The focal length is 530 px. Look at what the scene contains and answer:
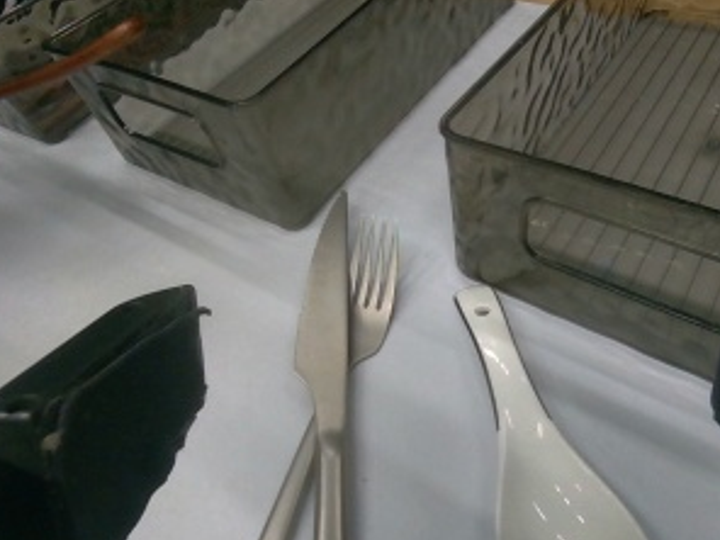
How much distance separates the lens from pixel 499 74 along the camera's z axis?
0.198 metres

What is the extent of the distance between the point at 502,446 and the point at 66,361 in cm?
14.4

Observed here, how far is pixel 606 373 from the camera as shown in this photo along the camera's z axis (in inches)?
7.50

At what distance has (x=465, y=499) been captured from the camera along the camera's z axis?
0.175 metres

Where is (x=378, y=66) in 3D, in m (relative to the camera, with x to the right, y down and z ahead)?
(0.010, -0.104, 0.271)

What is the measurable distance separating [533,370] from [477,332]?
0.086ft

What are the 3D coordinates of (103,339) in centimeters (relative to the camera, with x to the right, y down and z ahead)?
(-3.2, 0.9, 7.0)

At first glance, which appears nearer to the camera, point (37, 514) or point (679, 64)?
point (37, 514)

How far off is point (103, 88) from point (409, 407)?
0.717 feet

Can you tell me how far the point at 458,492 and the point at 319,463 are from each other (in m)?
0.049

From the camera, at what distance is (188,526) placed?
19.0 cm

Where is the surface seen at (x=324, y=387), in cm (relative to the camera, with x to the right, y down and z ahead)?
(-1.3, 4.5, 20.2)

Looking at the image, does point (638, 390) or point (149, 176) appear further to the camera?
point (149, 176)

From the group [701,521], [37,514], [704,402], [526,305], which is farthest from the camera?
[526,305]

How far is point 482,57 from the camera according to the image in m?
0.338

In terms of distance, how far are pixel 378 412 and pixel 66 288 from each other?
181mm

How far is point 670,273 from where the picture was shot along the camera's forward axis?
0.680ft

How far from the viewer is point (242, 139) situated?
0.758 ft

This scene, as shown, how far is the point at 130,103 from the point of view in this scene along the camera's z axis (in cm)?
28.9

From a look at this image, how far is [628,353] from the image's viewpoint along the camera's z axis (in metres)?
0.193

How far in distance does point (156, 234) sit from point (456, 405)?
7.37 inches

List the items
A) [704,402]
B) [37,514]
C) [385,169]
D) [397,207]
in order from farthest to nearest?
[385,169]
[397,207]
[704,402]
[37,514]

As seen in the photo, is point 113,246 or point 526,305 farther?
point 113,246
